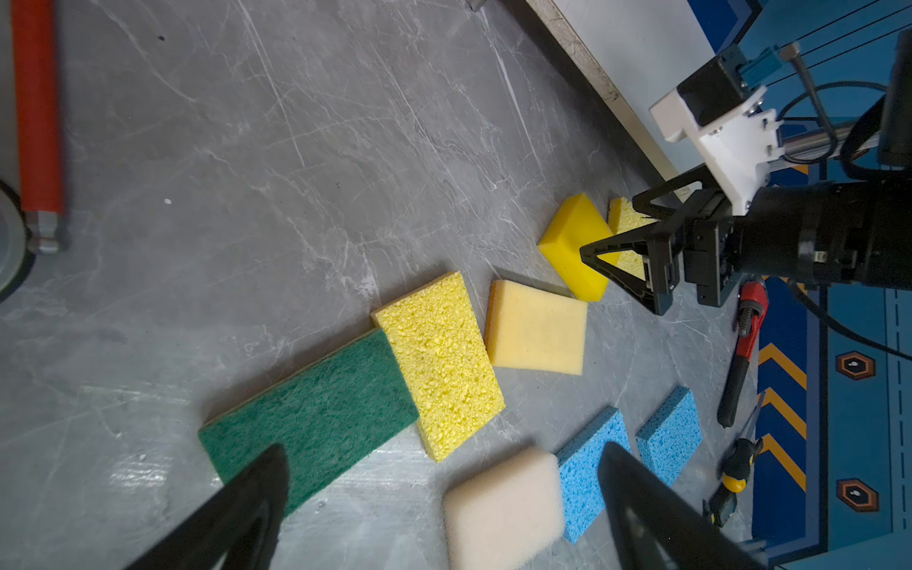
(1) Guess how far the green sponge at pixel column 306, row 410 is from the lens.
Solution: 7.7 in.
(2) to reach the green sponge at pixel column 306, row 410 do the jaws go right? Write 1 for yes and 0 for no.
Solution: 0
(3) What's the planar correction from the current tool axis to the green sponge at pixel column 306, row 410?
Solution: 3.4 in to the left; 2.6 in down.
